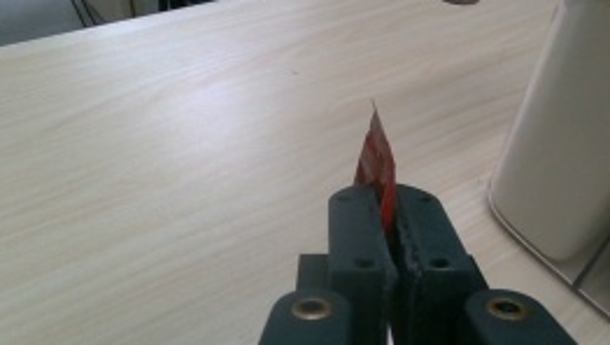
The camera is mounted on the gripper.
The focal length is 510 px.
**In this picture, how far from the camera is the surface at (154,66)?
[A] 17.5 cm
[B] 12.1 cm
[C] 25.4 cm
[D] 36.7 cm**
[D]

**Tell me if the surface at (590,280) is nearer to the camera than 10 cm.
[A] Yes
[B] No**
[B]

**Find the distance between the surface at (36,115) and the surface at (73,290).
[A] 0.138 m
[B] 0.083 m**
[A]

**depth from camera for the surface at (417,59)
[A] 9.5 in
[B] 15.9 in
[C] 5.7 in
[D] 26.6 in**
[B]

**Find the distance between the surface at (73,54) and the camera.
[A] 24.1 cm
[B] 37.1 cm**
[B]

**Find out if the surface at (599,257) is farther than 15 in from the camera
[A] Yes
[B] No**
[B]

